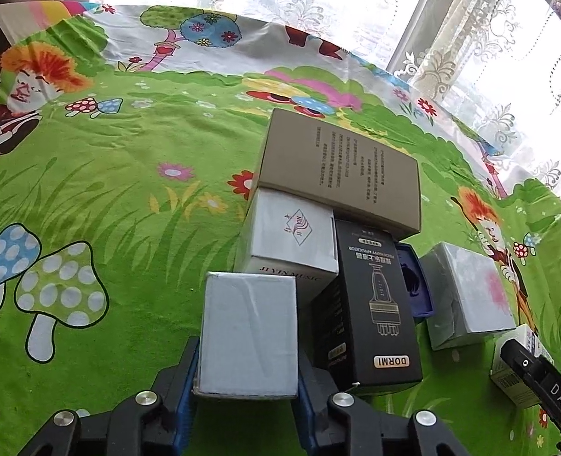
How far is the brown carton at (340, 173) from where the picture was taken (mm)?
Answer: Roughly 145 mm.
please estimate depth for the small grey cardboard box at (249, 334)
Report lengths in mm.
Answer: Roughly 87 mm.
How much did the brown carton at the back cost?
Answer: Can't tell from the photo.
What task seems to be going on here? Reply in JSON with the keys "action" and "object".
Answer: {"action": "gripping", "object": "small box"}
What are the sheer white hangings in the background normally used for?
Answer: They are curtains, used to soften the light and give privacy at a window.
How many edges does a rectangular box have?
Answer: 12 edges
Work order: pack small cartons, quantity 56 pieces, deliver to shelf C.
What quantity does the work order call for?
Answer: 56 pieces
Camera distance of the point at (374, 313) (mm)?
Answer: Roughly 115 mm.
i need the depth for the white music box at (289, 237)
Report lengths in mm.
Answer: Roughly 121 mm.
